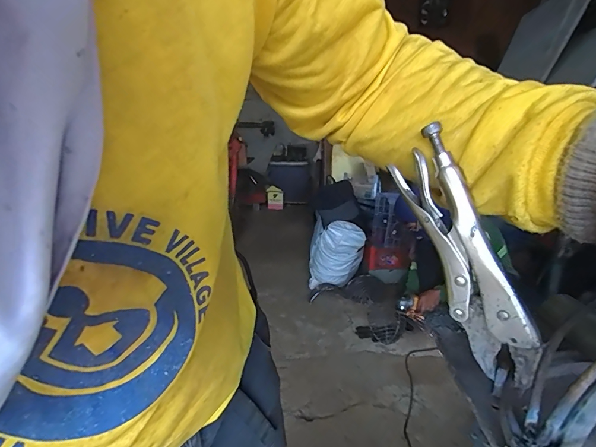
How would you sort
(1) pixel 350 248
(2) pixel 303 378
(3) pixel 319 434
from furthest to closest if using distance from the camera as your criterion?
1. (1) pixel 350 248
2. (2) pixel 303 378
3. (3) pixel 319 434

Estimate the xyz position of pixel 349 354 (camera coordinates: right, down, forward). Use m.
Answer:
(0.246, 0.618, 1.703)

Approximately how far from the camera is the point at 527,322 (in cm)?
23.0

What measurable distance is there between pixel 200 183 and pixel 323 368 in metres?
1.578

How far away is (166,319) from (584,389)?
22.6 centimetres

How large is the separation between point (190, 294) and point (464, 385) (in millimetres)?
205

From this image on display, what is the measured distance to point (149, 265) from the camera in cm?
19.7

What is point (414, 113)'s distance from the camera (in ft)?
0.845

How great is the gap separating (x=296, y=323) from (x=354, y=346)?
0.351 m

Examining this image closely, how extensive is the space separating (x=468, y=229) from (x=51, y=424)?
290 mm

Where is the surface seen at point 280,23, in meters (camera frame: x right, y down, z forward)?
(-0.010, -0.118, 0.215)

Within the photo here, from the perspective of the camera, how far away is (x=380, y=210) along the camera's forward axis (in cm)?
254.9

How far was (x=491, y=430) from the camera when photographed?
21.9 cm

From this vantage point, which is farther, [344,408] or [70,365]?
[344,408]

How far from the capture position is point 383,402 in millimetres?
1390

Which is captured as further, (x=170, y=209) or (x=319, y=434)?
(x=319, y=434)

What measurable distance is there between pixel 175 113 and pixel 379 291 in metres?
2.162

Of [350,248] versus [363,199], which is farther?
[363,199]

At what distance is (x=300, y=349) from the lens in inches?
68.60

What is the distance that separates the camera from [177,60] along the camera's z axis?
159 millimetres

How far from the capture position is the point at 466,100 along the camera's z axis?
238 millimetres

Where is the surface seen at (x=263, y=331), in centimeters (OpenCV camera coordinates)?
(-4.8, 14.9, 49.6)

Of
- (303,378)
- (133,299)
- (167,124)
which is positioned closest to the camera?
(167,124)
